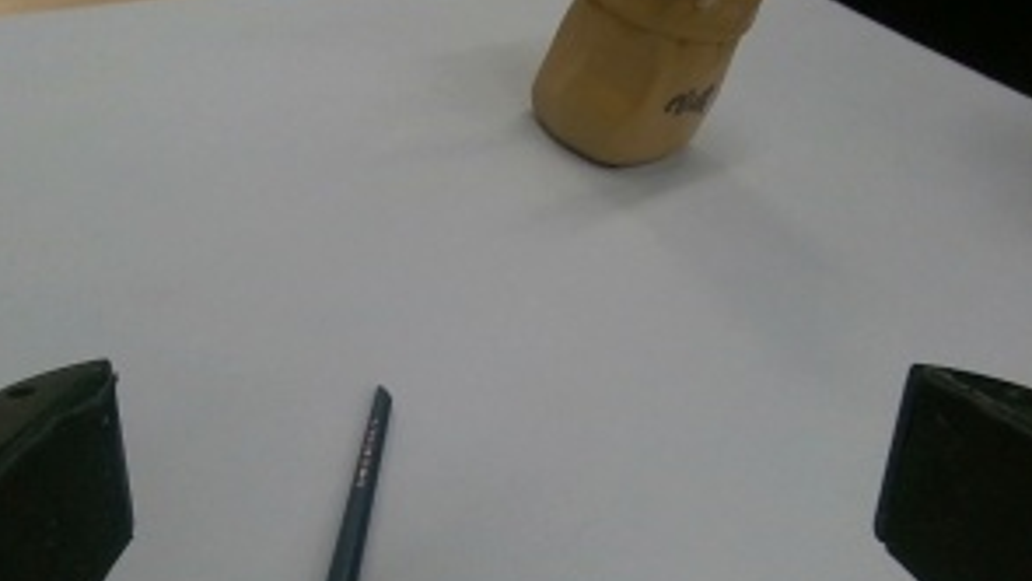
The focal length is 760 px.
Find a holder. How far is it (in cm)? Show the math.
Location: (641, 64)
Endpoints: (569, 11), (719, 86)
Span in pixels = sqrt((719 - 569)**2 + (86 - 11)**2) = 168 px
Physical span ~ 7.2 cm
Depth = focal length * physical span / span in pixels = 760 * 7.2 / 168 = 32.6 cm
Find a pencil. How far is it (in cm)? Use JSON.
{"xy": [341, 572], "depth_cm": 17.6}
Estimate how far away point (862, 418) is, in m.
0.259
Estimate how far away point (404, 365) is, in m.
0.232
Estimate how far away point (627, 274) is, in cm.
28.7
